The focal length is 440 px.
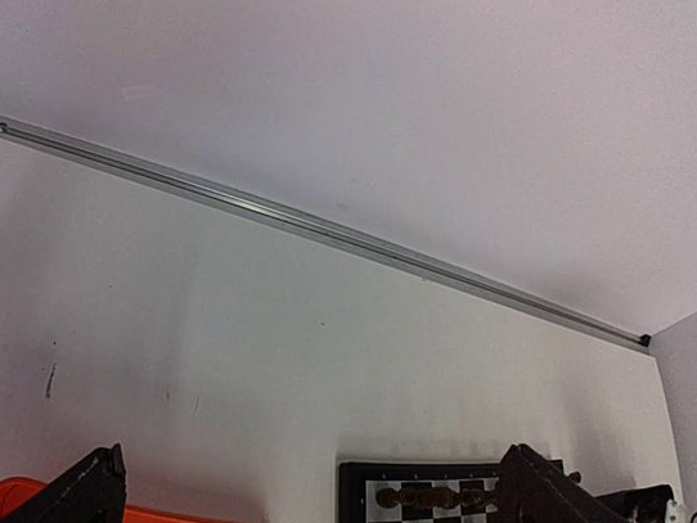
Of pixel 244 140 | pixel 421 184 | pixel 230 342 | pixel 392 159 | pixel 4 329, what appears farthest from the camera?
pixel 421 184

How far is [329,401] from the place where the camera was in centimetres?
33.7

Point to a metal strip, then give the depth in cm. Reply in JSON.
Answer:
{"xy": [298, 217], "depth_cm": 43.5}

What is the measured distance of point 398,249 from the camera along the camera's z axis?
0.49 meters

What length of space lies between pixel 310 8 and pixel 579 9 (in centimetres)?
20.3

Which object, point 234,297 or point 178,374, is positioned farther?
point 234,297

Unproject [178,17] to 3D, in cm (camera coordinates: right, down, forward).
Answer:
(-12.1, -17.8, 26.7)

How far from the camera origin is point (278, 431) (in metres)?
0.30

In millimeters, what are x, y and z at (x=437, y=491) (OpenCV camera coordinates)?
(69, 169, 290)

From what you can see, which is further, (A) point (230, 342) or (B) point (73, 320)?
(A) point (230, 342)

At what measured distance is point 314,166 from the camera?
39.7 cm

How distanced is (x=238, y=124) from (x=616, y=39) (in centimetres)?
32.8

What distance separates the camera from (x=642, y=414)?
60.2 centimetres

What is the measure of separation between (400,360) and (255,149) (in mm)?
233

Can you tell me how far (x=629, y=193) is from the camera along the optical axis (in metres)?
0.43

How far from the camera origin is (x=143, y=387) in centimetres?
26.7

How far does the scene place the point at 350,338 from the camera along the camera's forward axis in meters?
0.38

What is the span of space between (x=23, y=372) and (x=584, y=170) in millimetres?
516
